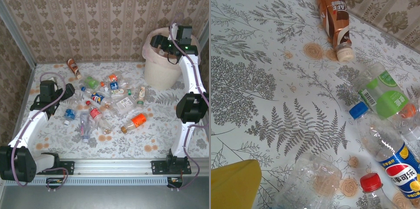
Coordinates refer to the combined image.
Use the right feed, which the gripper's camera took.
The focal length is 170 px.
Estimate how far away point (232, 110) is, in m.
0.238
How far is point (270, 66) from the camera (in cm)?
28.5
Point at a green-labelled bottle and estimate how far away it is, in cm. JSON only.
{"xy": [385, 94], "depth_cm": 29.9}
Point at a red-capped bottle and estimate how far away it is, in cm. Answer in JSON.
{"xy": [371, 183], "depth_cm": 24.2}
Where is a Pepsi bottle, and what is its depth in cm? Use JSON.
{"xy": [399, 163], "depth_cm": 25.9}
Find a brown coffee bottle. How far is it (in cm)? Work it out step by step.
Position in the image: (335, 22)
Edge pixels: (326, 31), (349, 26)
Apparent span = √((349 - 326)² + (31 - 26)²) = 24 px
Actual span ≈ 4.8 cm
Distance = focal length × actual span / apparent span = 170 × 4.8 / 24 = 34.0 cm
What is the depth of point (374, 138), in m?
0.273
